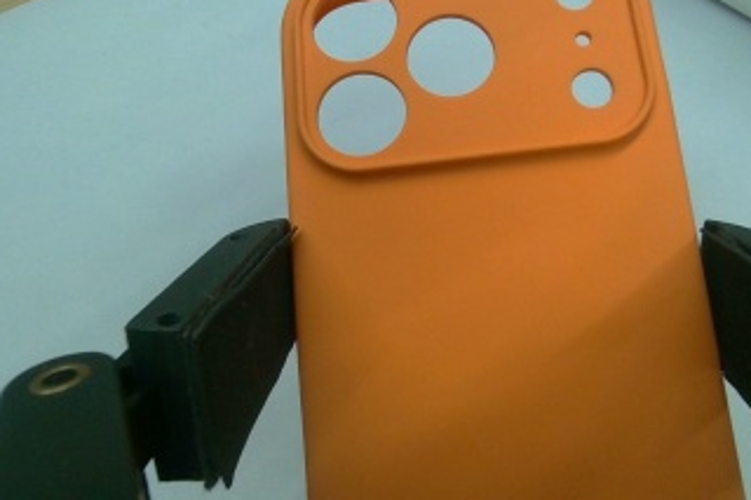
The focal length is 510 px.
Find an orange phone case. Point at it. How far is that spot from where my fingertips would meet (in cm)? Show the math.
Where the fingertips would meet: pixel (482, 252), depth ≈ 11.4 cm
Orange phone case: pixel (512, 376), depth ≈ 8.2 cm
Forward = object depth − fingertip depth = 8.2 − 11.4 = -3.2 cm
Right of the fingertips ≈ 0.2 cm
Down from the fingertips ≈ 1.8 cm
Straight-line distance = √(forward² + right² + down²) = √((-3.2)² + 0.2² + 1.8²) = 3.7 cm
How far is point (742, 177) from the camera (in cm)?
24.0
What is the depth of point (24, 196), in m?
0.228
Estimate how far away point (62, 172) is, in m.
0.235
